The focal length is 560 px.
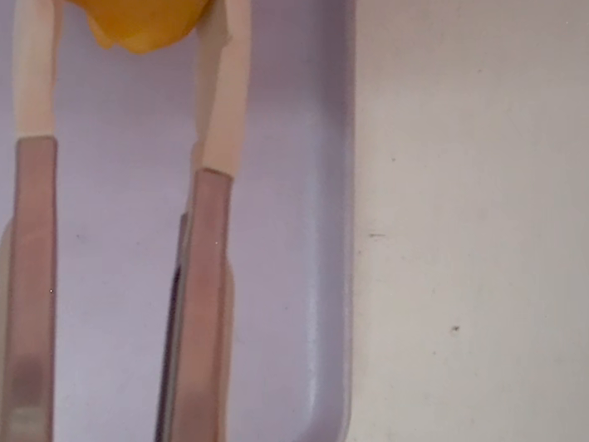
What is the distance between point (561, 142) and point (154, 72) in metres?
0.140

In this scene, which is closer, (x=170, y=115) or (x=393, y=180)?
(x=170, y=115)

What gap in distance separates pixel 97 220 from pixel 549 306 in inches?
6.58

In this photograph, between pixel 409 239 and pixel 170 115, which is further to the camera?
pixel 409 239

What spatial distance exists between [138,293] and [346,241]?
0.071 meters

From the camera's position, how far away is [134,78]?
0.553 ft

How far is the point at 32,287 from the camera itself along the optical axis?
7.1cm

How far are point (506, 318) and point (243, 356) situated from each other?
0.097 meters

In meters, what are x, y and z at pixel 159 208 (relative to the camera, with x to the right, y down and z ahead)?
(-0.044, -0.004, 0.180)

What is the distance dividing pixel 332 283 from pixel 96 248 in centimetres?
8.1

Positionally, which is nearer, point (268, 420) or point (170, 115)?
point (170, 115)

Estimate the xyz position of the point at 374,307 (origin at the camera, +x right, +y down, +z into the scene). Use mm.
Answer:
(25, 29, 217)

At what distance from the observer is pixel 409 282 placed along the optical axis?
220 mm

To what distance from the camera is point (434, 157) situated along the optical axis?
212 mm

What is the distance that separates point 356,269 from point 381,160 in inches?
1.39

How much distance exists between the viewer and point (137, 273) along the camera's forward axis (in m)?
0.182

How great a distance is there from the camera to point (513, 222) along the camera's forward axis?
0.752ft

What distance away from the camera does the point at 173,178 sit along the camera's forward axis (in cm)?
17.9

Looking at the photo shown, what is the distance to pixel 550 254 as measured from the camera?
0.237 meters

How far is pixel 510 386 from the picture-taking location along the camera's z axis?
245 mm

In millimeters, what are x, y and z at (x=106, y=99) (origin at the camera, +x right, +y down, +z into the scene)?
(-58, -36, 167)
